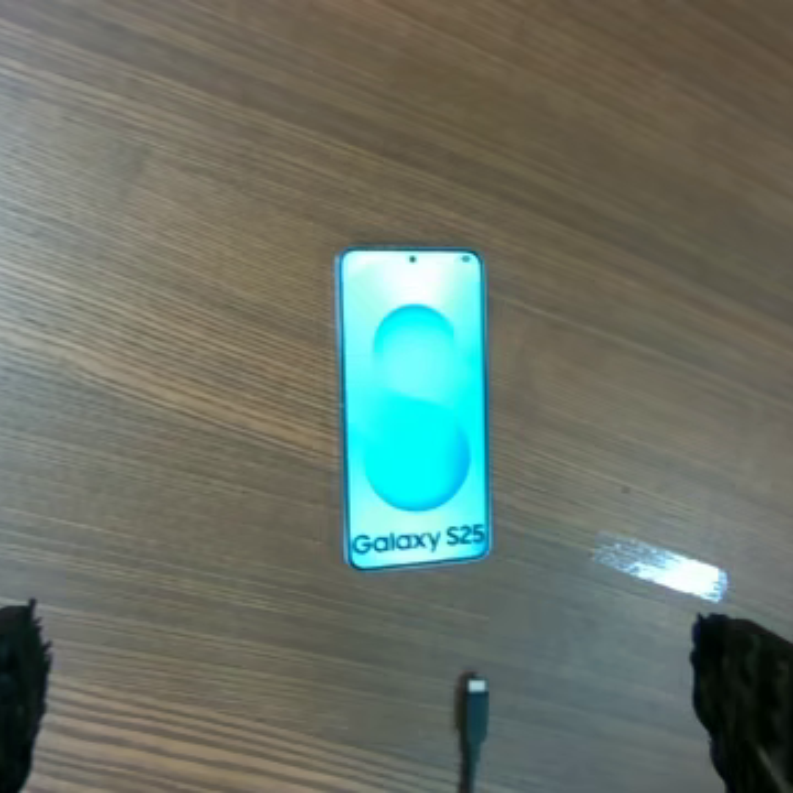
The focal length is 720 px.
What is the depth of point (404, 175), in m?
0.330
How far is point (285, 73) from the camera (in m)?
0.314
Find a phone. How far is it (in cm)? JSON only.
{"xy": [410, 289], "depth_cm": 32.4}
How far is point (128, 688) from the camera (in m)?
0.302
